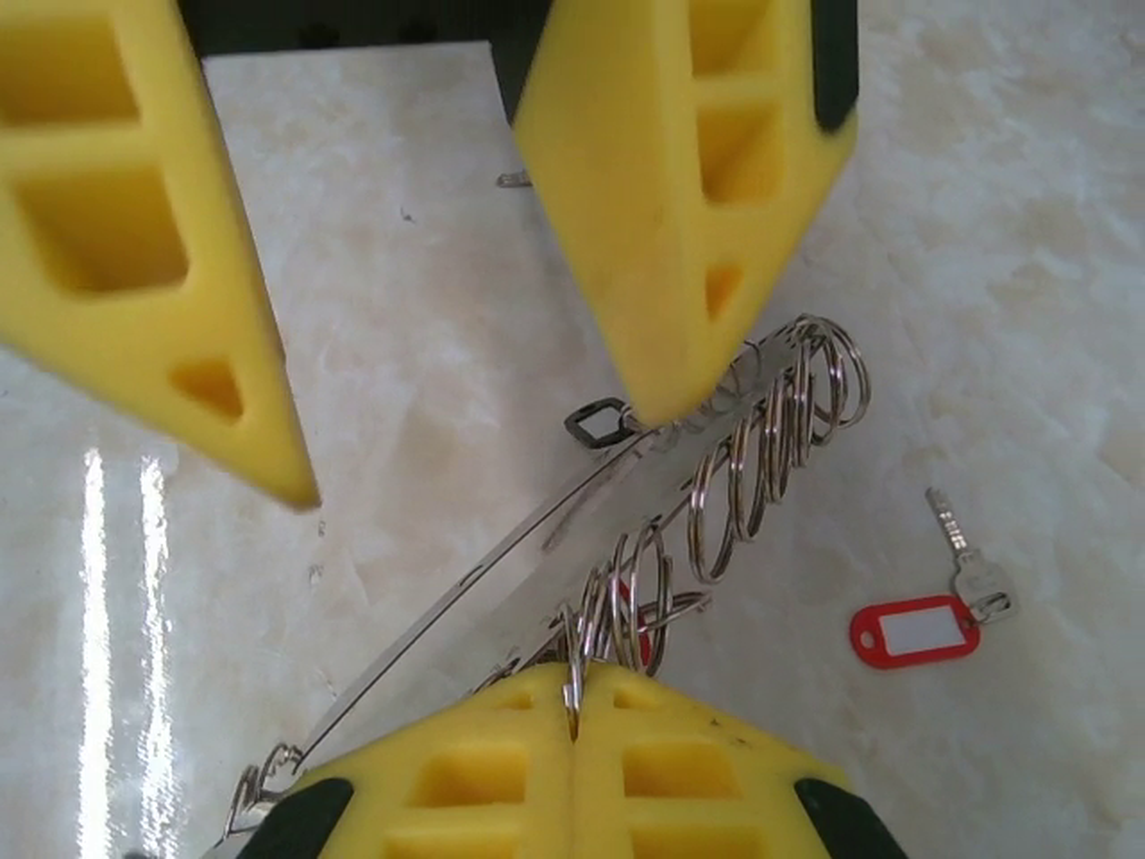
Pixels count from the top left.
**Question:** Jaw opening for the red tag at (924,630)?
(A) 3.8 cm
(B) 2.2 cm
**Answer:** B

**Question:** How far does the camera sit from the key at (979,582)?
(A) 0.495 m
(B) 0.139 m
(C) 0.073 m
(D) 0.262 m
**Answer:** D

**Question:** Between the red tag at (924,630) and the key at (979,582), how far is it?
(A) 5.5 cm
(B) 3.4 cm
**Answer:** B

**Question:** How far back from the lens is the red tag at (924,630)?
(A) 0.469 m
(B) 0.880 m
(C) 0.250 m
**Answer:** C

